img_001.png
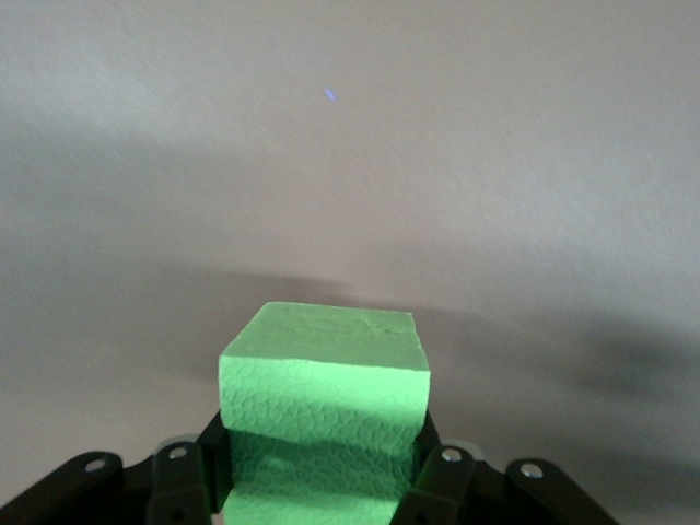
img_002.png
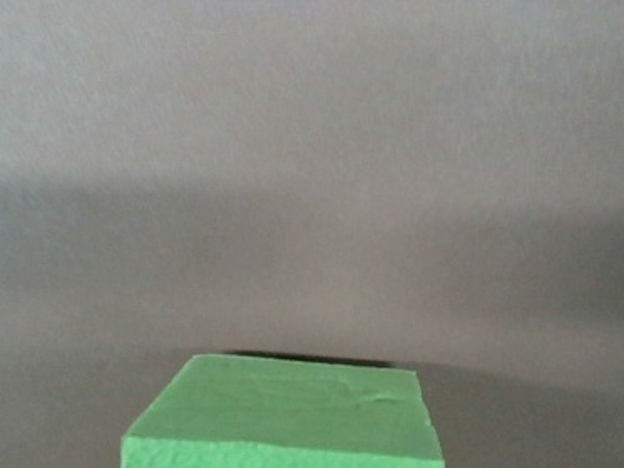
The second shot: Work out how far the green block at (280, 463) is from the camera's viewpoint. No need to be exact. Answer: around 12 cm
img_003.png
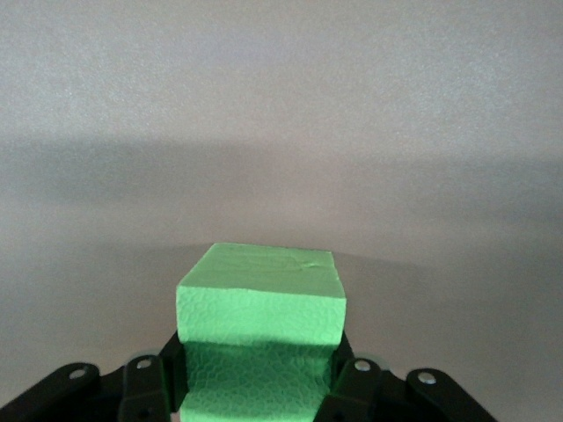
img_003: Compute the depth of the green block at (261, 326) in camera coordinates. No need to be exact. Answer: around 12 cm
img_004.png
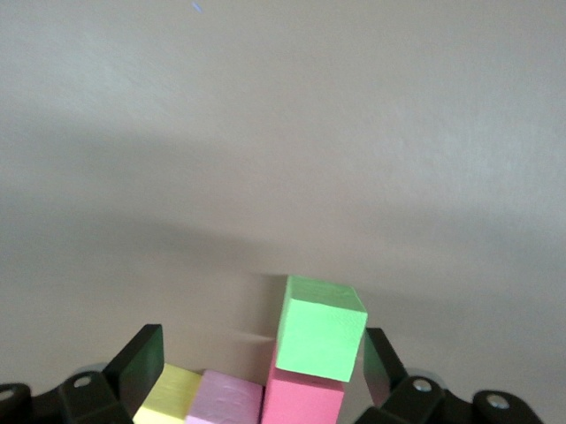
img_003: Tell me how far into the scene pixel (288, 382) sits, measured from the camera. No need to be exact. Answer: around 13 cm
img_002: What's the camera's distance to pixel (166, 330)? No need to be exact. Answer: around 19 cm
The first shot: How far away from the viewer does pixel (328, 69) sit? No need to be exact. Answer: around 21 cm
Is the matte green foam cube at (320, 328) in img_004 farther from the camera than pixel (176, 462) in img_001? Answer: yes
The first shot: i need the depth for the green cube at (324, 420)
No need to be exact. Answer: around 12 cm
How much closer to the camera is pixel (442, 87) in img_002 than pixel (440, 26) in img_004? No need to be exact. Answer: 9 cm
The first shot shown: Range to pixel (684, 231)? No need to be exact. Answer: around 23 cm
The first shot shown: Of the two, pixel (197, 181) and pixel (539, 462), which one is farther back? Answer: pixel (197, 181)
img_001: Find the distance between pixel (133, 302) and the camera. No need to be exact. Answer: around 23 cm
